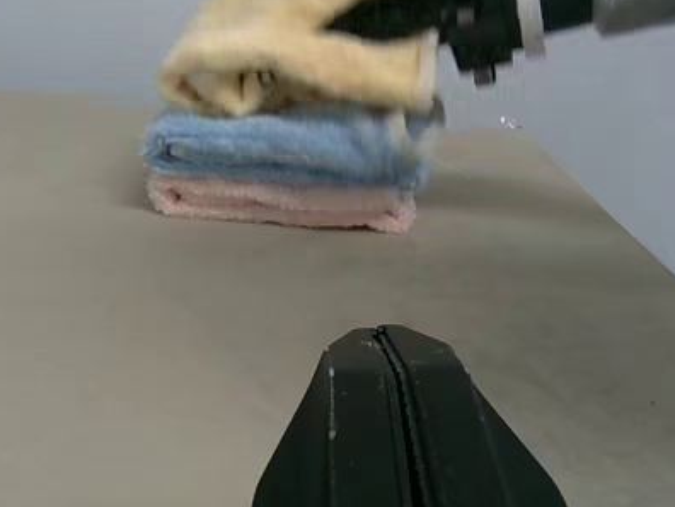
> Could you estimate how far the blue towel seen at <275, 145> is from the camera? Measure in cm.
About 33.9cm
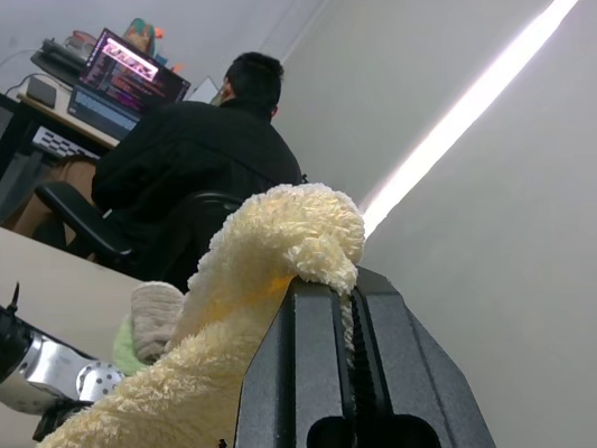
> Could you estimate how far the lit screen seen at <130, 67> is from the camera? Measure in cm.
About 162.6cm
